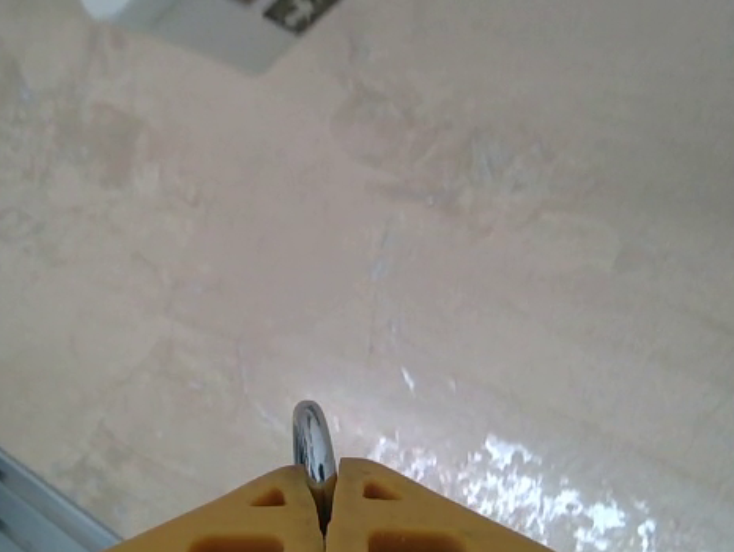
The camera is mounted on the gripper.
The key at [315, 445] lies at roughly 88 millimetres from the camera.
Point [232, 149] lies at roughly 279 millimetres from the camera.
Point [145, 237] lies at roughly 306 millimetres from the camera.
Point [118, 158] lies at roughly 313 millimetres from the camera.
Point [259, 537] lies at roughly 72 millimetres from the camera.
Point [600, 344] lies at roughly 211 millimetres from the camera.
